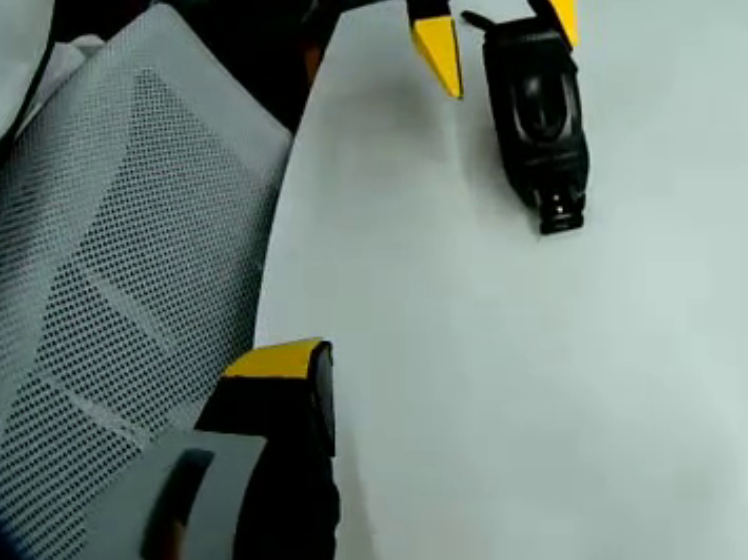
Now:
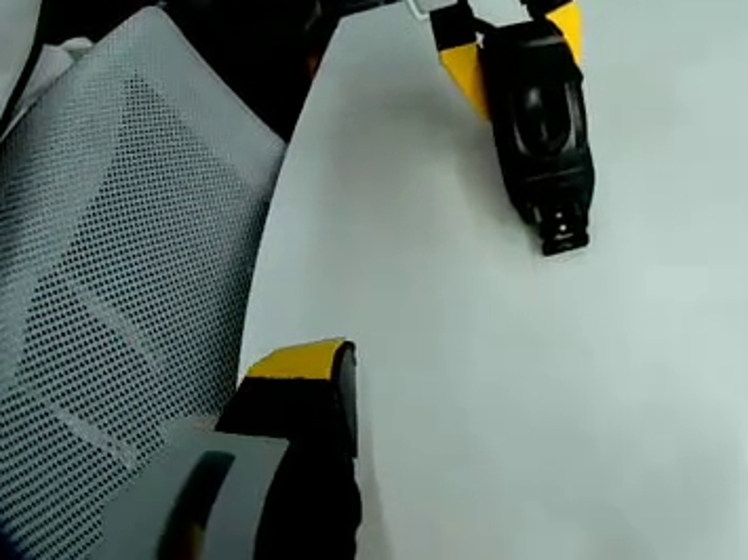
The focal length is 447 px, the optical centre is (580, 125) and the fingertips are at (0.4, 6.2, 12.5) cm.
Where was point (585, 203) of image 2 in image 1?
[580, 185]
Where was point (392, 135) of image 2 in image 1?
[396, 124]
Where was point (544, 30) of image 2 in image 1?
[542, 26]
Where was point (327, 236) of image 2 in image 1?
[333, 220]
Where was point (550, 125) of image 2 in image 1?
[548, 112]
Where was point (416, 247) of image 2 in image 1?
[417, 230]
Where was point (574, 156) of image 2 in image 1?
[569, 143]
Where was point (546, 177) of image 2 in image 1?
[544, 162]
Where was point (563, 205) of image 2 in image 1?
[560, 188]
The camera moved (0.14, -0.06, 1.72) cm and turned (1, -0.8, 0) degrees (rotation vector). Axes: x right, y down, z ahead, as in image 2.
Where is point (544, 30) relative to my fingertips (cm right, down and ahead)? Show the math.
Match in image 1: (542, 26)
Lens distortion: small
With the camera's turn undone = (542, 26) rotated by (-1, 0.8, 0) degrees = (548, 34)
Shift in x = 548 - 544 = 4 px, too small to triangulate
Depth by eye ≈ 21.7 cm
Right of the camera = (x - centre x) × depth / focal length = (544 - 580) × 21.7 / 447 = -1.7 cm
Down from the camera = (y - centre y) × depth / focal length = (30 - 125) × 21.7 / 447 = -4.6 cm
Offset = (right, down, depth) - fingertips = (-1.7, -4.6, 21.7) - (0.4, 6.2, 12.5) = (-2.1, -10.8, 9.2) cm
Between the fingers? no
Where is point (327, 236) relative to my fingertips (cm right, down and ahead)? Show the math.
Match in image 1: (333, 220)
Lens distortion: too large to triangulate
Depth by eye ≈ 22.8 cm
Right of the camera ≈ -15.0 cm
Down from the camera ≈ 6.6 cm
Offset = (right, down, depth) - fingertips = (-15.0, 6.6, 22.8) - (0.4, 6.2, 12.5) = (-15.4, 0.4, 10.3) cm
Between the fingers? no
